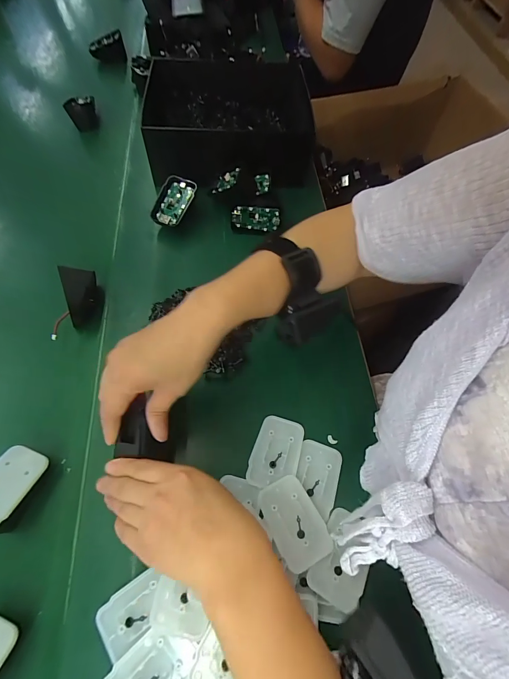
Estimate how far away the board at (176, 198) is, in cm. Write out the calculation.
Edge pixels: (182, 178), (161, 225)
Real span ≈ 7.1 cm
Span in pixels = √((182 - 161)² + (225 - 178)²) = 51 px
Focal length ≈ 330 px
Depth = focal length · real span / span in pixels = 330 · 7.1 / 51 = 45.9 cm
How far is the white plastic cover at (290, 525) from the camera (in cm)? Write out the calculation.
Edge pixels: (270, 484), (315, 563)
Real span ≈ 8.1 cm
Span in pixels = √((315 - 270)² + (563 - 484)²) = 91 px
Depth = focal length · real span / span in pixels = 330 · 8.1 / 91 = 29.4 cm
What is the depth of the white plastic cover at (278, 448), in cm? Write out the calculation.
Edge pixels: (280, 417), (261, 489)
Real span ≈ 7.3 cm
Span in pixels = √((280 - 261)² + (489 - 417)²) = 74 px
Depth = focal length · real span / span in pixels = 330 · 7.3 / 74 = 32.6 cm
